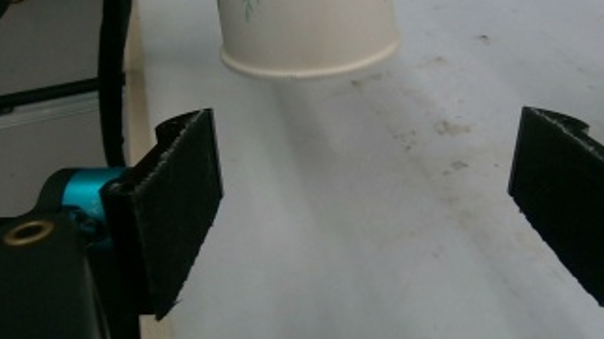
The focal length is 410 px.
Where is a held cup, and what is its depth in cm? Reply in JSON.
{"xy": [308, 2], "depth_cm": 12.6}
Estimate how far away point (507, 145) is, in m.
0.239
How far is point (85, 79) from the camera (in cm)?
135.0
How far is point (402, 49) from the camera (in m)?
0.316
